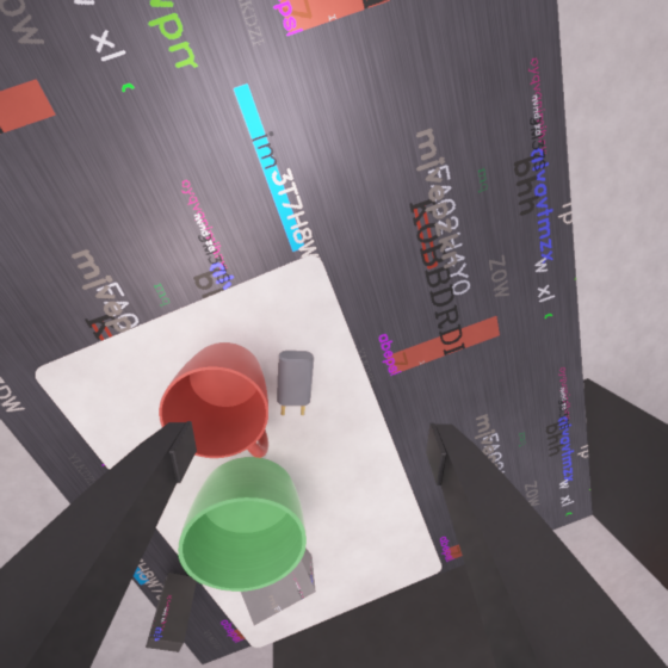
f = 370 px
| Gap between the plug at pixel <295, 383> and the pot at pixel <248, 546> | 5.7 cm |
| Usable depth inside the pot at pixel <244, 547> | 5.7 cm |
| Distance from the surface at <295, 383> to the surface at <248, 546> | 19.9 cm |
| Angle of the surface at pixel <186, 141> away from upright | 90° |
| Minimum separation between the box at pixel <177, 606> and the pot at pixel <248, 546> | 7.4 cm |
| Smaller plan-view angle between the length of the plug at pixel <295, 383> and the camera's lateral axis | 85° |
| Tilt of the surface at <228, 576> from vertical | 2° |
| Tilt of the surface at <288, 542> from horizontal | 84° |
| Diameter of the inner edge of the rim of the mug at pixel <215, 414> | 7.7 cm |
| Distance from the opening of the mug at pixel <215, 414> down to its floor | 6.4 cm |
